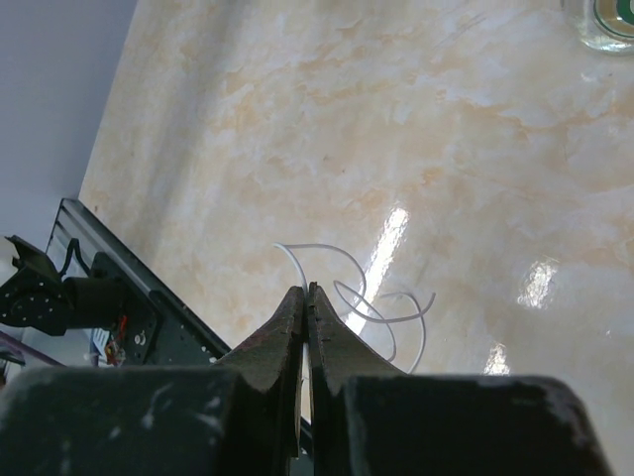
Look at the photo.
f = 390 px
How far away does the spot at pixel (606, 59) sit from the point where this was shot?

Roughly 211mm.

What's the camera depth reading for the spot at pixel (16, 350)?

Roughly 675mm.

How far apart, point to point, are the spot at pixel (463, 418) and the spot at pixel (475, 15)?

Roughly 299mm.

